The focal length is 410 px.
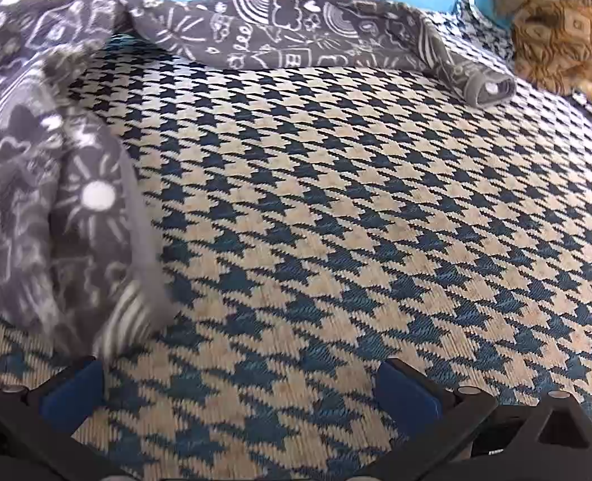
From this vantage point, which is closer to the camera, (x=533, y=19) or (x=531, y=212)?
(x=531, y=212)

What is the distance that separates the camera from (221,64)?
0.980 feet

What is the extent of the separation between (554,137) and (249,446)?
1.092 ft

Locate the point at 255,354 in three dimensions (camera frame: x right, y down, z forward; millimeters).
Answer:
(-15, 42, 152)

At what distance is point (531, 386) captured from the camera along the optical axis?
0.496ft

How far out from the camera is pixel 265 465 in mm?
125

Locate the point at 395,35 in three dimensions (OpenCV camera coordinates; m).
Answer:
(0.093, -0.182, 0.336)

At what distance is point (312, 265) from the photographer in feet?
0.606

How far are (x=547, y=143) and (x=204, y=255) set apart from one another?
28.2 cm

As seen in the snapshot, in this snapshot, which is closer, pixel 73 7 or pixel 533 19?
pixel 73 7

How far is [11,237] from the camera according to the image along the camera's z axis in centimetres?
13.7

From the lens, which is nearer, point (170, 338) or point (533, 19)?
point (170, 338)

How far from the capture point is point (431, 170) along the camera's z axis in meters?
0.243

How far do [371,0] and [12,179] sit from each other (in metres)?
0.318

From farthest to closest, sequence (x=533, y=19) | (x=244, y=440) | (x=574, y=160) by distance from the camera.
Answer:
(x=533, y=19) → (x=574, y=160) → (x=244, y=440)

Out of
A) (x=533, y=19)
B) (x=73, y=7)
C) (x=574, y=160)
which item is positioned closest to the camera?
(x=73, y=7)

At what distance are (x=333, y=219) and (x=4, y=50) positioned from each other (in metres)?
0.207

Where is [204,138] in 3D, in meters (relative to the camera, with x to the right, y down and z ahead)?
(-0.055, -0.063, 0.247)

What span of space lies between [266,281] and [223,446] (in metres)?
0.072

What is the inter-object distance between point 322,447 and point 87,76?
32.2 centimetres

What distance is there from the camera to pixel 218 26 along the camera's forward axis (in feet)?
0.985

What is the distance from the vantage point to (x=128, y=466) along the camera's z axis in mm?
117

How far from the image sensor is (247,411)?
0.137 meters
